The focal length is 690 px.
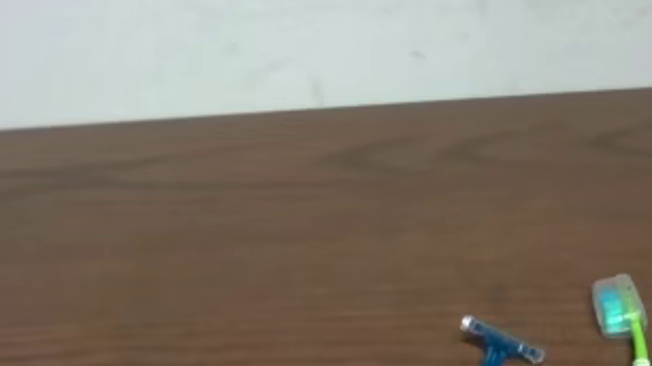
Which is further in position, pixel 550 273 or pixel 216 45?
pixel 216 45

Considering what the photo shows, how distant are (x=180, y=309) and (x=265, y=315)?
50 mm

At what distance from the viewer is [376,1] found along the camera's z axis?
57.3 cm

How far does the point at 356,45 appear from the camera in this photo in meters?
0.59

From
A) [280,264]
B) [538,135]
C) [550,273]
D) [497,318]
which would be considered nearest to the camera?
[497,318]

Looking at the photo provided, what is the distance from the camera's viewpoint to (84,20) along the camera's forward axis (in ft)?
1.99

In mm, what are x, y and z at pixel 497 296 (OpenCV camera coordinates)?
(96, 64, 375)

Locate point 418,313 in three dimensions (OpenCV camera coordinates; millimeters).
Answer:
(51, 71, 373)

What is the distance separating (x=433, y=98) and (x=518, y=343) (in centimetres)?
32.0

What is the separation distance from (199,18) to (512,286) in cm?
35.2

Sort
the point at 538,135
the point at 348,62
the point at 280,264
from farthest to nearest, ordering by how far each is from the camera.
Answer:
the point at 348,62
the point at 538,135
the point at 280,264

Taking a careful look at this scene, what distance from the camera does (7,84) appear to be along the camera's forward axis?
641 mm

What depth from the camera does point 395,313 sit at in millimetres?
376

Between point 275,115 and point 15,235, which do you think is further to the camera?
point 275,115

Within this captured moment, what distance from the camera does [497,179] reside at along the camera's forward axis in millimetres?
485

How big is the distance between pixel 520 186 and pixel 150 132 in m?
0.32

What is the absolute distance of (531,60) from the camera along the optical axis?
23.03 inches

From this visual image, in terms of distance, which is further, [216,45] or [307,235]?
[216,45]

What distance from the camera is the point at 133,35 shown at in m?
0.61

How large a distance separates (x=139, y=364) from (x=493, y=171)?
269 mm

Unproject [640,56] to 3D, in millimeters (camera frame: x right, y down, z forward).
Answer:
(274, -112, 573)

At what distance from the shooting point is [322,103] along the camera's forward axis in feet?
2.05

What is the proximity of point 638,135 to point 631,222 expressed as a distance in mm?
128
